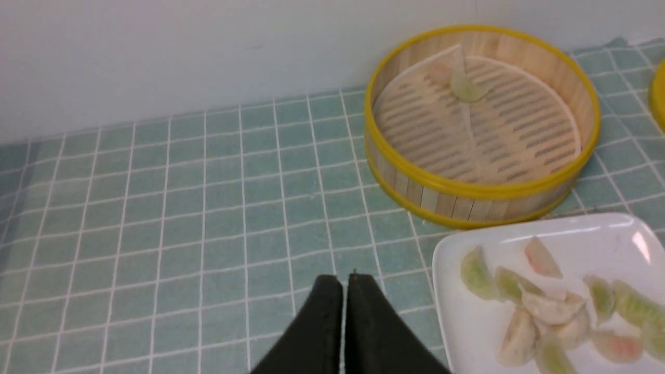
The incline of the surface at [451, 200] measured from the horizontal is 90°.
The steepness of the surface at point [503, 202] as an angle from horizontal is 90°.
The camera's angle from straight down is 36°.
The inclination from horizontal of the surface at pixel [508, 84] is 3°.
